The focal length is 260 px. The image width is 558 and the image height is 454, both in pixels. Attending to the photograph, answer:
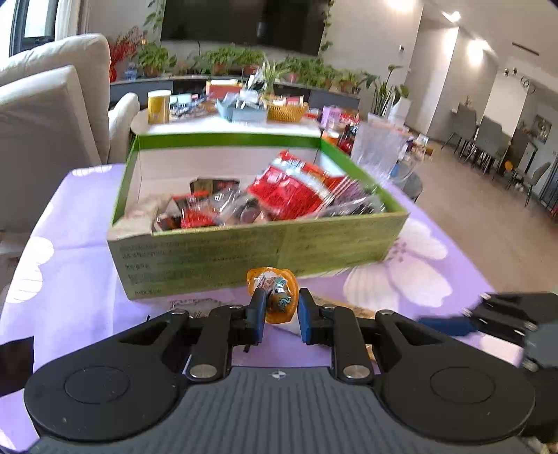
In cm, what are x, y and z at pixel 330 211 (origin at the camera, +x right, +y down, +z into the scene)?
(5.0, -2.2, 25.2)

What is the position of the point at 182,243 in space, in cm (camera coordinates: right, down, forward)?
(-6.7, 0.6, 17.3)

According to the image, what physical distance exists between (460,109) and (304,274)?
4.378 metres

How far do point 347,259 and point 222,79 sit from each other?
7.600ft

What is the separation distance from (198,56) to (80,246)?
2404mm

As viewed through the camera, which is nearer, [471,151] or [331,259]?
[331,259]

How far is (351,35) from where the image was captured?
7.223 feet

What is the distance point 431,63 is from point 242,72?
9.788 ft

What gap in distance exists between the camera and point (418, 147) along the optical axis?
2575mm

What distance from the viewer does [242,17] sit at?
1780 mm

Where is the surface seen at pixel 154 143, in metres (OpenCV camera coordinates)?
(-0.165, -0.120, 0.304)

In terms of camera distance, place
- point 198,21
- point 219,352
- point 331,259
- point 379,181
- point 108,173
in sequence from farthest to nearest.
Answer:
point 198,21
point 379,181
point 108,173
point 331,259
point 219,352

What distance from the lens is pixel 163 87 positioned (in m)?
1.841

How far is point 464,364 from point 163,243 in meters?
0.177

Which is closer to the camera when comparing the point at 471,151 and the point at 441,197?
the point at 441,197

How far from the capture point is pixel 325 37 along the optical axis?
2154 millimetres

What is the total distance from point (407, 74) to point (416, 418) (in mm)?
4072

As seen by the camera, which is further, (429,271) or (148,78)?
(148,78)

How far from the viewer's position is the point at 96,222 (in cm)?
24.9

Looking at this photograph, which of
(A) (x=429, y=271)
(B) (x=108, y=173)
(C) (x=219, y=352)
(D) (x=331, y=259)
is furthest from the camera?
(B) (x=108, y=173)

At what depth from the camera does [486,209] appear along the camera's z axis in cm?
213.0

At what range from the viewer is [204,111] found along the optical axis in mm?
955

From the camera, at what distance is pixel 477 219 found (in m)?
1.880
